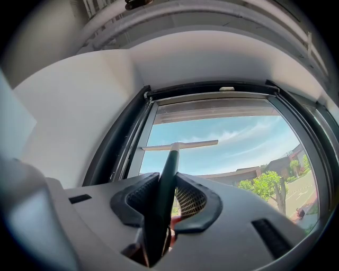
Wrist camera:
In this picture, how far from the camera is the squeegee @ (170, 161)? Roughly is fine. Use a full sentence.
The range from the camera to the squeegee @ (170, 161) is 12 centimetres.
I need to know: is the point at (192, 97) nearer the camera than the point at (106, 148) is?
Nope
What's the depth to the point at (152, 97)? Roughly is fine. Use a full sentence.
The distance between the lens and the point at (152, 97) is 39 centimetres.
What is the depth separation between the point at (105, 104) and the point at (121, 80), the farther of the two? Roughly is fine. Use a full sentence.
The additional distance from the camera to the point at (121, 80), beyond the point at (105, 104), is 7 centimetres.
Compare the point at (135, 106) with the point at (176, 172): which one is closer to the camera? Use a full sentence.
The point at (135, 106) and the point at (176, 172) differ in depth, and the closer of them is the point at (176, 172).
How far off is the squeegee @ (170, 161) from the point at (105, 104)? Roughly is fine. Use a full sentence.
distance from the point at (105, 104) to the squeegee @ (170, 161) is roughly 28 centimetres
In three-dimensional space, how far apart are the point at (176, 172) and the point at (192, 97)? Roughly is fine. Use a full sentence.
The point at (192, 97) lies at a distance from the point at (176, 172) of about 43 centimetres.
